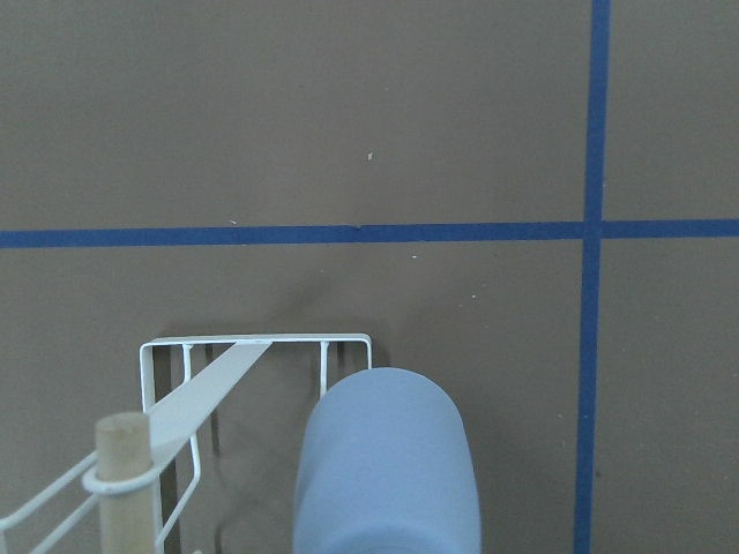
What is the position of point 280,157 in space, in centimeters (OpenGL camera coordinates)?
(-5.2, 7.0, -31.0)

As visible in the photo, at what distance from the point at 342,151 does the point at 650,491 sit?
274mm

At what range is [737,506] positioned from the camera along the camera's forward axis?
32.2cm

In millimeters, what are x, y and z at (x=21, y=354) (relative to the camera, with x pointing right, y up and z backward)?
(-212, -46, -325)

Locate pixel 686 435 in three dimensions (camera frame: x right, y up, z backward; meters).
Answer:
(0.189, -0.093, -0.319)

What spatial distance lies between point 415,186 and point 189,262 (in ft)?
0.458

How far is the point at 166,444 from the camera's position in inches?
6.38

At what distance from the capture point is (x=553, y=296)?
1.027 feet

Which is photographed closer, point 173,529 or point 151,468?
point 151,468

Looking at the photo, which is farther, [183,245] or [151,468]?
[183,245]

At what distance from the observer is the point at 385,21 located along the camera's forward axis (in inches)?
11.84

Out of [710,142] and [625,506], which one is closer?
[710,142]

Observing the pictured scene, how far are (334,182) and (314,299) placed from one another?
6.9 cm

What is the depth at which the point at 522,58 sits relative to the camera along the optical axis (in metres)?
0.301

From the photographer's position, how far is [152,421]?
7.12 inches

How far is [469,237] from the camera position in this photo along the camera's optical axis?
311 mm

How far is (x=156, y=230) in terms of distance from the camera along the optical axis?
1.036 ft

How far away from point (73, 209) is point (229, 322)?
0.372 feet

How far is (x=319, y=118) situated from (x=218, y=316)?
5.14 inches

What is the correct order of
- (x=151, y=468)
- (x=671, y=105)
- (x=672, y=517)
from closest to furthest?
(x=151, y=468) → (x=671, y=105) → (x=672, y=517)

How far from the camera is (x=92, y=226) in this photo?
31.7 cm

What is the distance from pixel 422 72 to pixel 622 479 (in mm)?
268

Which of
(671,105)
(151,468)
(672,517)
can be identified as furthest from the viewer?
(672,517)
